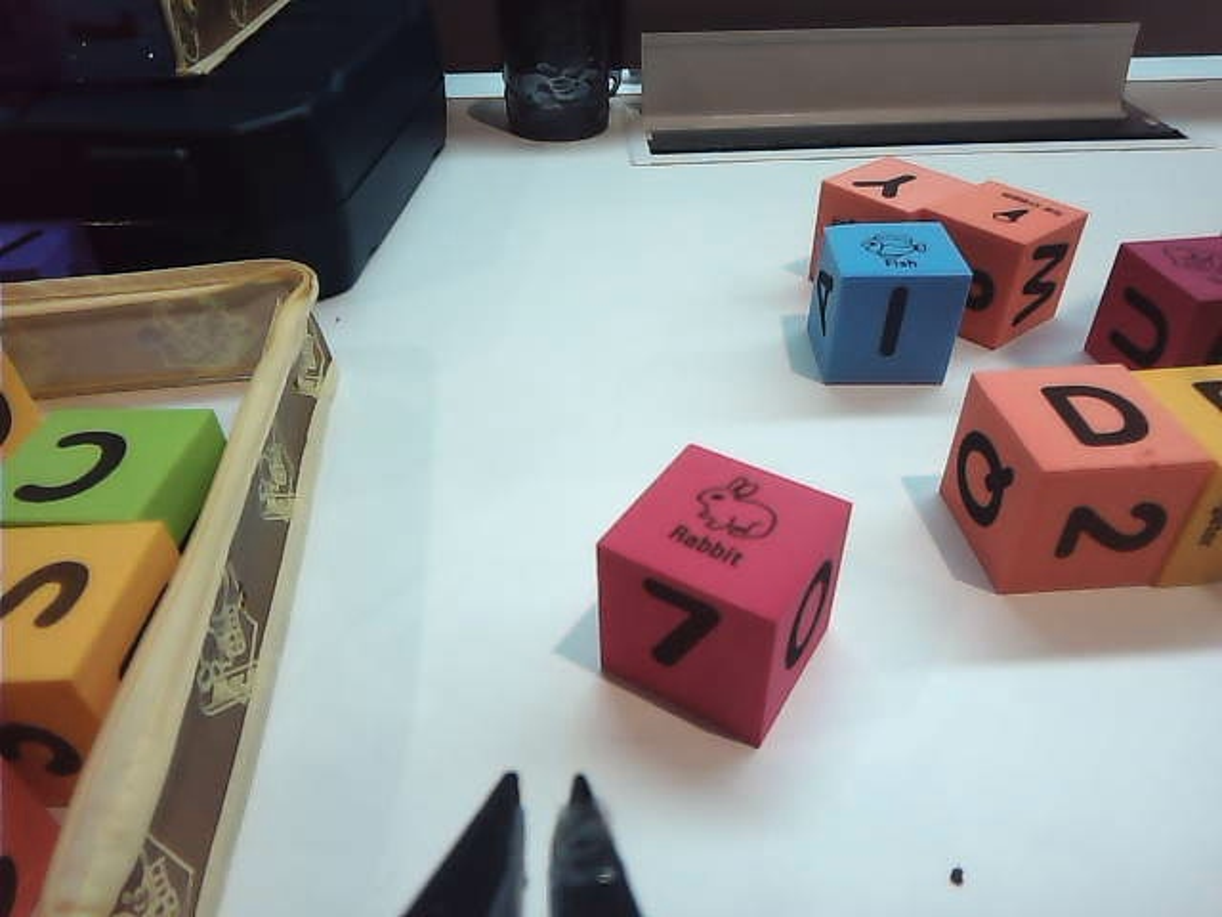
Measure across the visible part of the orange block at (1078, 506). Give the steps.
Real size ≈ 7.0 cm
Endpoints: (1070, 367), (1084, 586)
Size in the image = √((1084 − 1070)² + (586 − 367)²) = 219 px
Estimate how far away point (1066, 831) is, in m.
0.212
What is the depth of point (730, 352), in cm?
38.9
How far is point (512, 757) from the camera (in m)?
0.230
